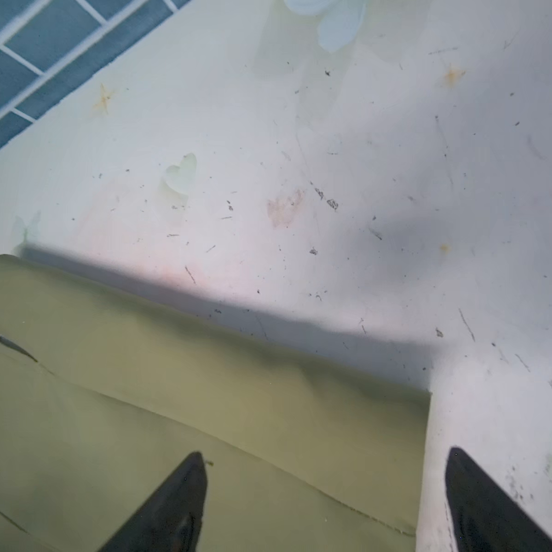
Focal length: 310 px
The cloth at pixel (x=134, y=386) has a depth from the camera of 22 cm.
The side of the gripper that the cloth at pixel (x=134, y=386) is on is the left.
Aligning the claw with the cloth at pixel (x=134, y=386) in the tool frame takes 13 cm left and 7 cm down.
